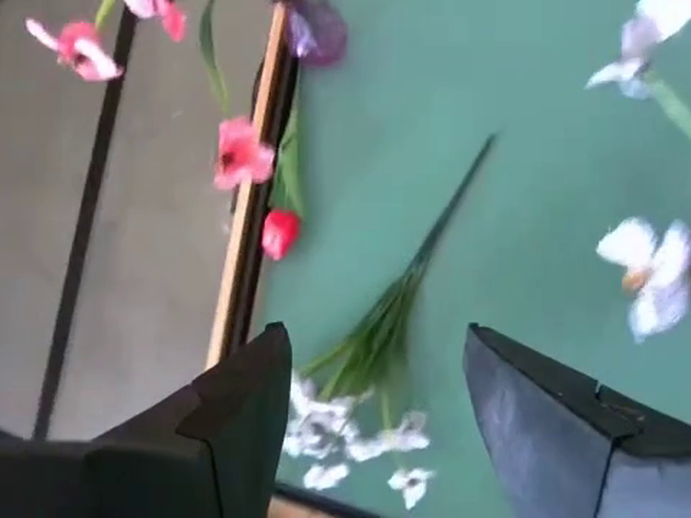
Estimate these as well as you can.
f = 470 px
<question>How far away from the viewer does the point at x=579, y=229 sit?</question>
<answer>403 millimeters</answer>
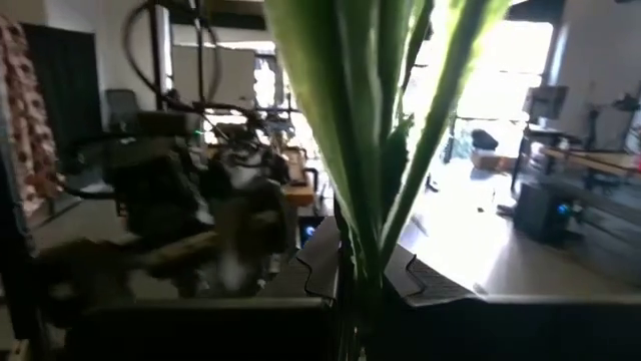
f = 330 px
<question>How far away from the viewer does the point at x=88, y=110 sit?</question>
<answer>3569 millimeters</answer>
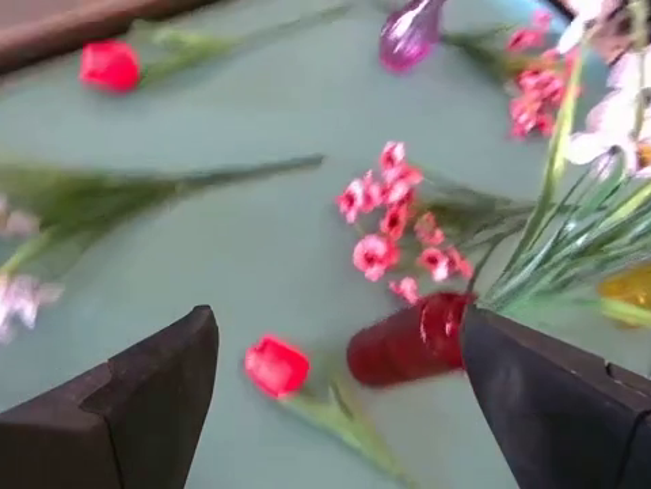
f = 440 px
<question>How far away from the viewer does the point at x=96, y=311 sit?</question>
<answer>311 millimeters</answer>
